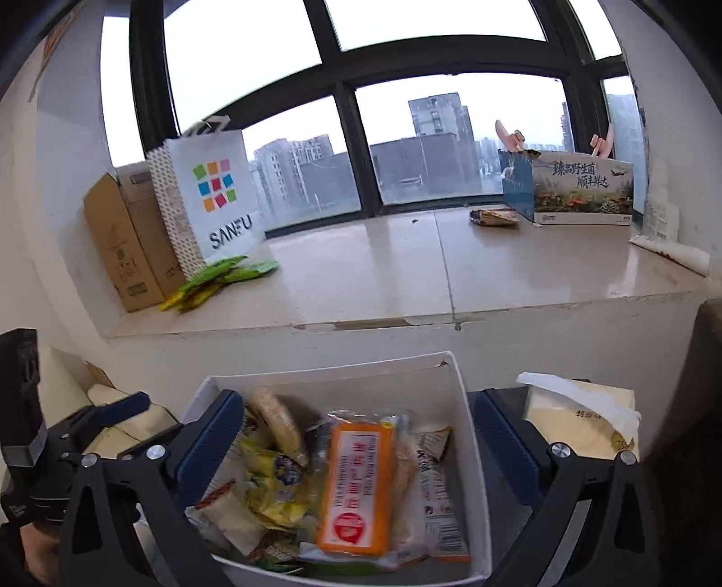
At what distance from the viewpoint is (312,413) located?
12.21 inches

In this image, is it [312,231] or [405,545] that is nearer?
[405,545]

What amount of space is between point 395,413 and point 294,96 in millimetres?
857

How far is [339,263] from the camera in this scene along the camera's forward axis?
0.51m

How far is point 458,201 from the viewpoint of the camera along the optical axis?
720mm

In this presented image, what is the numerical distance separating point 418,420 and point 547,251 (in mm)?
335

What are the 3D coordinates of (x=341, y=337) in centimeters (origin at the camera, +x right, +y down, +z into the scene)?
(-1.8, 3.1, 34.4)

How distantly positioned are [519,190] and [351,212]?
0.50 m

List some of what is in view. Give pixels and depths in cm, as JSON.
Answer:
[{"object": "orange flying-cake pack", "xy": [361, 482], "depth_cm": 20.2}, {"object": "printed carton", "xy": [572, 190], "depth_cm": 40.4}, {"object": "tissue pack", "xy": [583, 421], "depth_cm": 17.2}]

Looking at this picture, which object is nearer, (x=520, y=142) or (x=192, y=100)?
(x=520, y=142)

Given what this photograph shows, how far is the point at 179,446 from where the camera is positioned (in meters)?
0.06

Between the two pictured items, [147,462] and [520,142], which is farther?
[520,142]

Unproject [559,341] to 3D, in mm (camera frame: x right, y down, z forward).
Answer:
(249, 35, 271)

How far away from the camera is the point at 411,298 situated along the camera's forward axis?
34.0cm

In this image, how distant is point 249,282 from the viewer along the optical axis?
21.41 inches

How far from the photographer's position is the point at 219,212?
683 millimetres

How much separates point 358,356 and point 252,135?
0.83 m

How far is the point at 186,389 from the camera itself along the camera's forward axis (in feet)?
1.73
